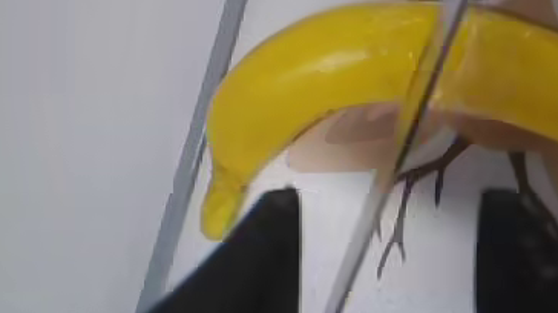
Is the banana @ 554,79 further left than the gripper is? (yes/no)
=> No.
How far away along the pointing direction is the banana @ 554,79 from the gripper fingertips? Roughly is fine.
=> 12 cm.
